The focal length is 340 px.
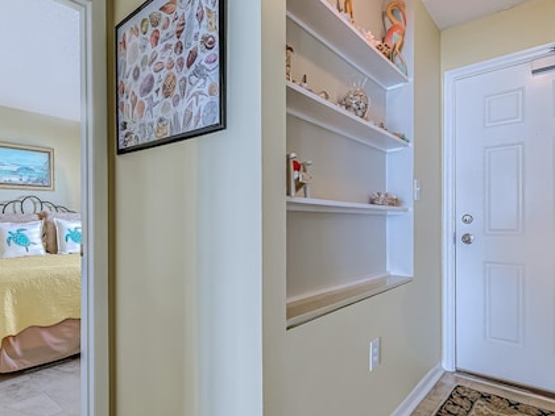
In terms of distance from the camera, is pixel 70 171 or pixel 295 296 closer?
pixel 295 296

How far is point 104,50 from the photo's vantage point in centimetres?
156

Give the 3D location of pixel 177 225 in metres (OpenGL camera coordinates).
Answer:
(-0.37, -0.07, -1.23)

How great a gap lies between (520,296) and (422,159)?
3.44 feet

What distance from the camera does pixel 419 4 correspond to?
2146 mm

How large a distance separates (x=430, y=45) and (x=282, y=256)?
2.00 m

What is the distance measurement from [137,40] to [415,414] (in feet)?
7.48

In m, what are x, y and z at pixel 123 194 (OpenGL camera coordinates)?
(-0.70, 0.06, -1.51)

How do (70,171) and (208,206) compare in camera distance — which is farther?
(70,171)

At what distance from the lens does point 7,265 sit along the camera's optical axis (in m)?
2.72

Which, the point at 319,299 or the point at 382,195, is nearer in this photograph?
the point at 319,299

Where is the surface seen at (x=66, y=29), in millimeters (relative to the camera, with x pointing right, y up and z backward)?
(-1468, 1229, -2381)

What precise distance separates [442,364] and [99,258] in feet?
7.51

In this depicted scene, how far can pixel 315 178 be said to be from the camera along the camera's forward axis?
159cm

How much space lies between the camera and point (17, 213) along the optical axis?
3.89m

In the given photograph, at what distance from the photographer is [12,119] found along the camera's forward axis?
3938 mm

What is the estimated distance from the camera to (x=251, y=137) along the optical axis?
1.00 meters

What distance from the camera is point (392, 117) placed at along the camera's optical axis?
2.12 metres

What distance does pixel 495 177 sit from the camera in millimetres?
2277

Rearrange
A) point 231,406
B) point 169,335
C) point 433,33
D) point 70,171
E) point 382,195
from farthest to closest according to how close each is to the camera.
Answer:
point 70,171 → point 433,33 → point 382,195 → point 169,335 → point 231,406

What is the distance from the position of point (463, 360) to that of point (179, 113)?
238cm

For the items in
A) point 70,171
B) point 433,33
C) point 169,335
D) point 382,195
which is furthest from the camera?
point 70,171

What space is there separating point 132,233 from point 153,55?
72cm
